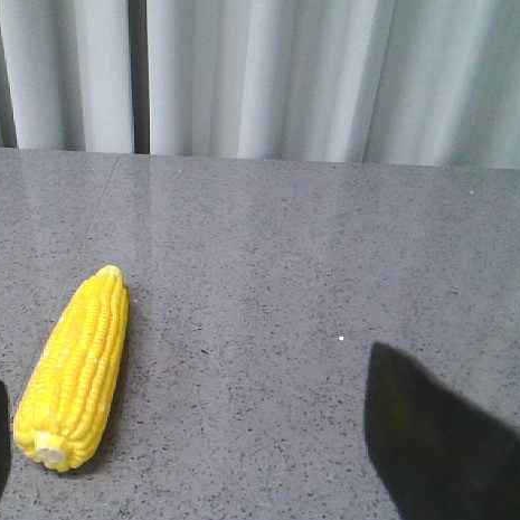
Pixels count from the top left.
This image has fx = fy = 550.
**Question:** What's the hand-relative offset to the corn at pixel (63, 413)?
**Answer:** left: 3 in, then down: 5 in, then forward: 6 in

